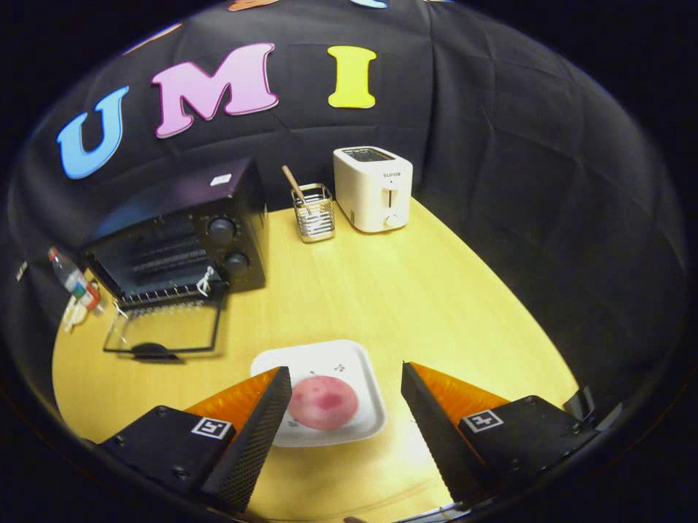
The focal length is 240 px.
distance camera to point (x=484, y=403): 77 millimetres
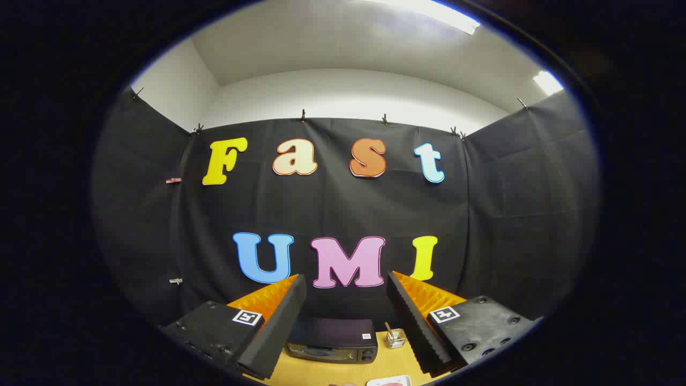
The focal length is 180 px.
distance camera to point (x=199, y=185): 756 millimetres
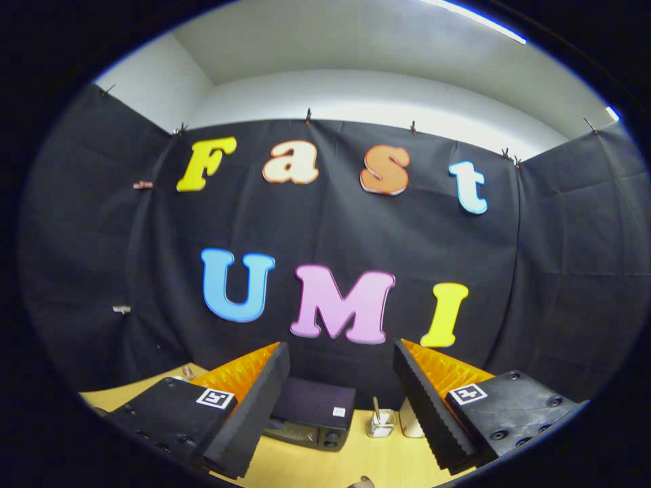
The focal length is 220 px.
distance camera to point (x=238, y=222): 838 millimetres
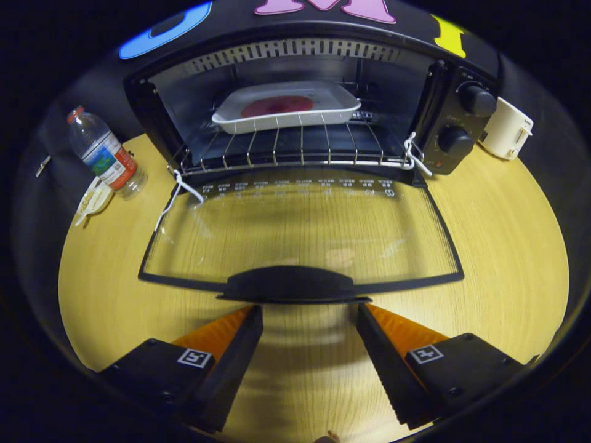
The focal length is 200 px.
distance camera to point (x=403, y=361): 58 millimetres
